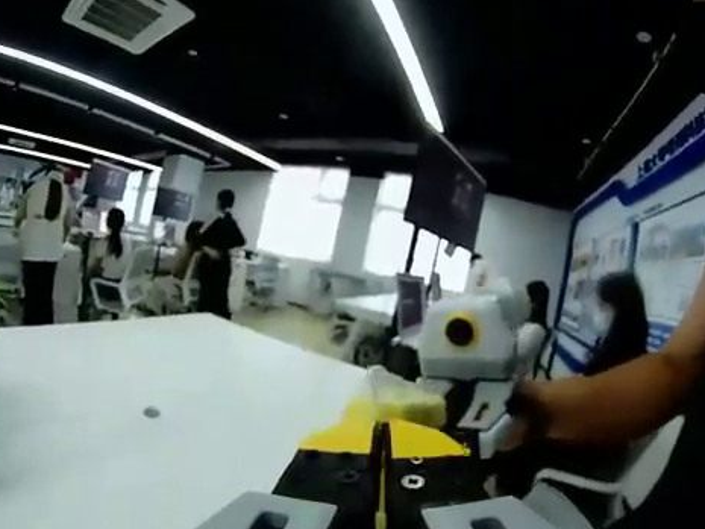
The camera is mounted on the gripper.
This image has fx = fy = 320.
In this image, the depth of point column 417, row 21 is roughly 1.819 m.
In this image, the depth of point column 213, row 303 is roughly 2.928 m.
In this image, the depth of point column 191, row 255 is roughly 2.907 m.
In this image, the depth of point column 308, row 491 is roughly 0.062 m.
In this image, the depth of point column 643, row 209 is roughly 1.706 m.
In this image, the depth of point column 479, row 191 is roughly 1.365 m.
